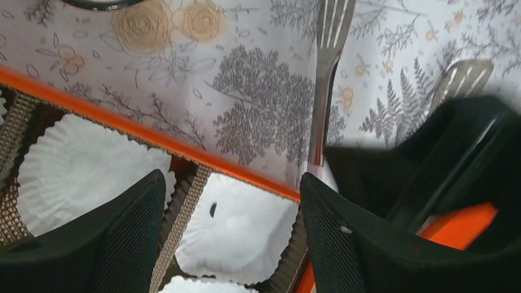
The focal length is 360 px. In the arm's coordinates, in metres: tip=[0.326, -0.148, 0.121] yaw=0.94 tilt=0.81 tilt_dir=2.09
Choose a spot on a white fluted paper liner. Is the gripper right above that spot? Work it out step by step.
White fluted paper liner: at (83, 164)
Where the gripper would land: (171, 136)
Error right in the image: about -0.059 m
Error up in the image: about -0.014 m
Image right, in the arm's axes = (cos(yaw), sin(yaw)) = (cos(0.94), sin(0.94)) = (0.590, 0.808)
Image up, in the arm's axes = (-sin(yaw), cos(yaw)) = (-0.808, 0.590)
Move = error right * image right + error up * image up = -0.059 * (0.590, 0.808) + (-0.014) * (-0.808, 0.590) = (-0.023, -0.056) m
New position = tip + move = (0.326, -0.148) + (-0.023, -0.056) = (0.303, -0.204) m
Length of the move = sqrt((-0.023)^2 + (-0.056)^2) = 0.061 m
Lined up (within 0.02 m)? 0.061 >= 0.02, so no
